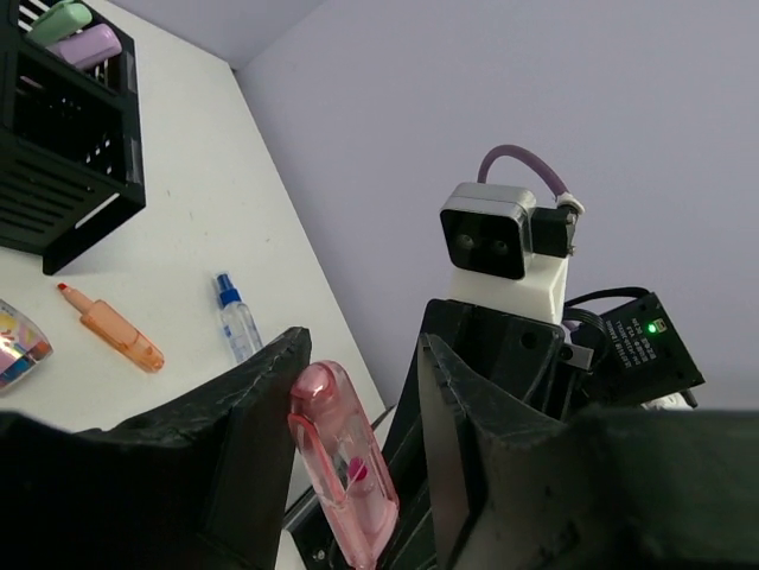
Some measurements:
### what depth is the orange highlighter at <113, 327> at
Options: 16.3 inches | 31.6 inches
16.3 inches

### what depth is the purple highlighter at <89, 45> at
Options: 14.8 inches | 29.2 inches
14.8 inches

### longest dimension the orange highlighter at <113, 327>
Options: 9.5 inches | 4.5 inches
4.5 inches

